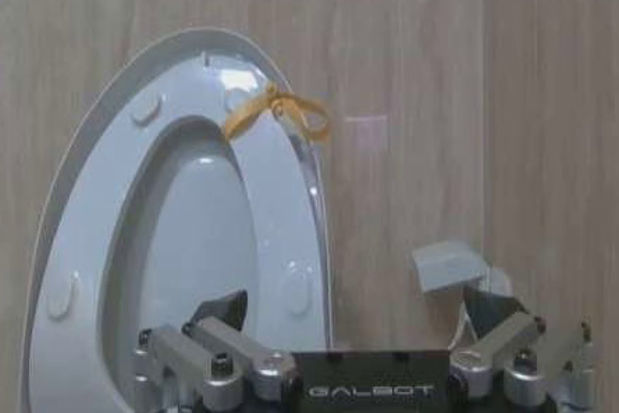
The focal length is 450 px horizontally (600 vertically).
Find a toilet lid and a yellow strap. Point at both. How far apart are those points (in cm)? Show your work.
Toilet lid: at (167, 217), depth ≈ 63.2 cm
Yellow strap: at (273, 99), depth ≈ 61.8 cm
Difference in the image plane ≈ 19.5 cm
Depth difference = 63.2 − 61.8 = 1.4 cm
Distance = √(difference in the image plane² + depth difference²) = √(19.5² + 1.4²) = 19.6 cm
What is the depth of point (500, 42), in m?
0.797
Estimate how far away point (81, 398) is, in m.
0.546
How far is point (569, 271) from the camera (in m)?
0.554
